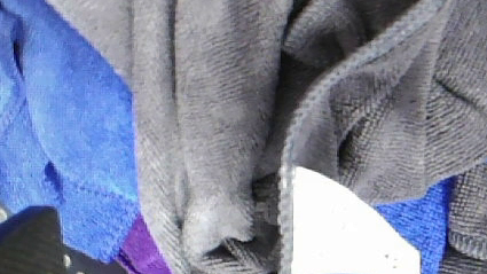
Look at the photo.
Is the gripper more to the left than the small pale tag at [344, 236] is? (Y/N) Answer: Y
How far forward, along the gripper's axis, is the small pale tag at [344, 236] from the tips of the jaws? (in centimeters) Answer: I'd say 1.6 cm.
